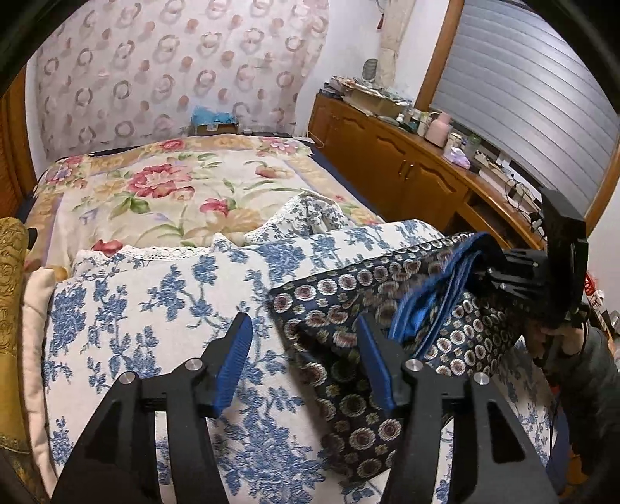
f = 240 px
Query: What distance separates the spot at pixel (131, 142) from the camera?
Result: 1279 mm
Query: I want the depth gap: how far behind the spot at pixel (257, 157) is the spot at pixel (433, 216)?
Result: 168 mm
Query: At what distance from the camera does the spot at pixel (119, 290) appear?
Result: 167 mm
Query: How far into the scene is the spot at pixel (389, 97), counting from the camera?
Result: 1278 mm
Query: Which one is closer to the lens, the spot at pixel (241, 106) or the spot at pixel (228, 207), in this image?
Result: the spot at pixel (228, 207)
